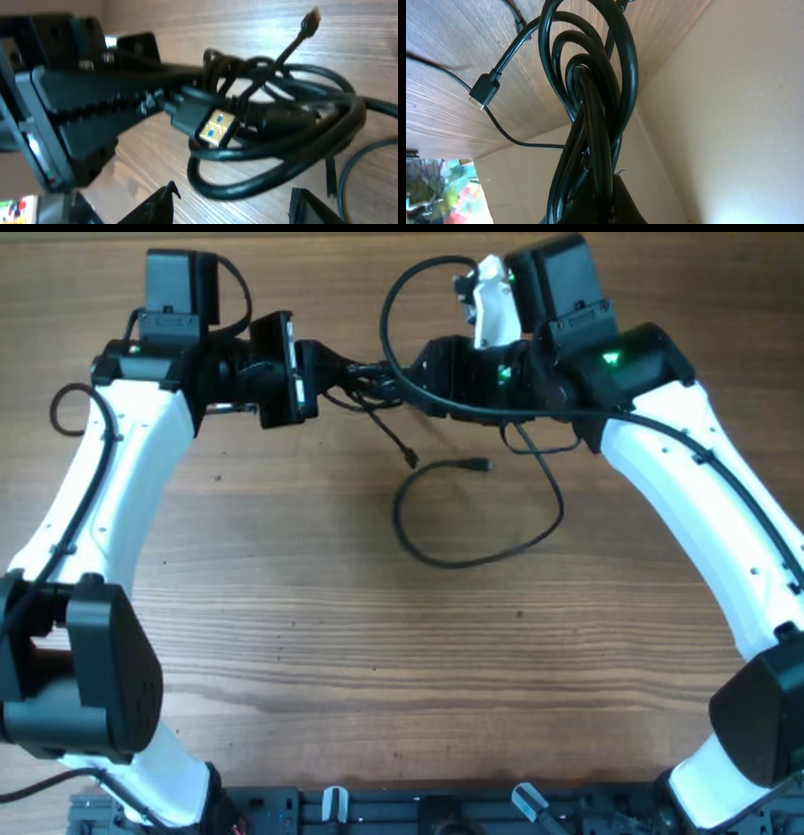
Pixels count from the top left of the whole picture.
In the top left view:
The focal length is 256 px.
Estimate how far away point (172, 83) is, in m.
0.13
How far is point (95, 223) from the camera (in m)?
1.99
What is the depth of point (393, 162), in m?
0.25
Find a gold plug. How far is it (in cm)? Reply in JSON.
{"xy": [214, 129], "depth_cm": 12.5}
